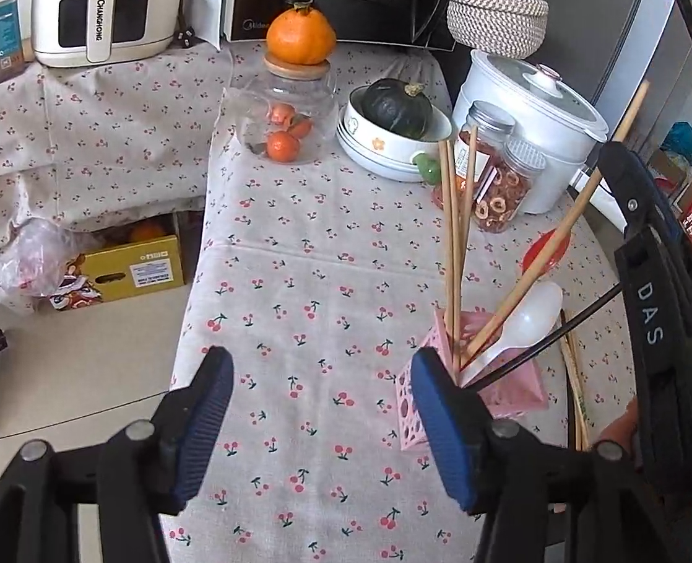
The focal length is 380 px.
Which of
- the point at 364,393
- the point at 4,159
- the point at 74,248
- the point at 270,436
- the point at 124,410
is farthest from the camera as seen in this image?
the point at 124,410

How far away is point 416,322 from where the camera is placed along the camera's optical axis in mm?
363

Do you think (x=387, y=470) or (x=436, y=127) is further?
(x=436, y=127)

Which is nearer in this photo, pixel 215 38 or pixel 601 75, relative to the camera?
pixel 215 38

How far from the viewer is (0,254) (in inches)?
17.46

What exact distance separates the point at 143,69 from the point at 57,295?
1.352 feet

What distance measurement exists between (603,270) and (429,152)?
0.340 m

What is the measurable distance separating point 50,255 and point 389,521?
20.54 inches

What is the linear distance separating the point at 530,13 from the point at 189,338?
0.588 m

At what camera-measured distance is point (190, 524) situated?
0.205m

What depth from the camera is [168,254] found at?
0.593 m

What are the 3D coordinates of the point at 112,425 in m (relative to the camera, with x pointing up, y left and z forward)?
(-0.233, 0.362, 0.487)

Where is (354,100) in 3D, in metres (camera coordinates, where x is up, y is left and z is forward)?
(0.240, -0.014, 0.468)

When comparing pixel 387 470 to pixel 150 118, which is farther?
pixel 150 118

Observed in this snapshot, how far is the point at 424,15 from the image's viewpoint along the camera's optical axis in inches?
21.29

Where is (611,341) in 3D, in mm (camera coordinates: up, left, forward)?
(-84, -353, 411)

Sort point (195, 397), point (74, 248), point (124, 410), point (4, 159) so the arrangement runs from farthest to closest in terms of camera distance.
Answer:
point (124, 410) > point (74, 248) > point (4, 159) > point (195, 397)

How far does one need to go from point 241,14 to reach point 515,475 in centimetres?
53.7

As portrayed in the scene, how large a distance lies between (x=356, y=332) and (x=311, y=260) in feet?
0.288

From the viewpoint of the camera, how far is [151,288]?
2.083ft

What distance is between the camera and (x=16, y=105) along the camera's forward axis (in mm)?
322

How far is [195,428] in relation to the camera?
0.081m

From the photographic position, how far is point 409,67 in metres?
0.663
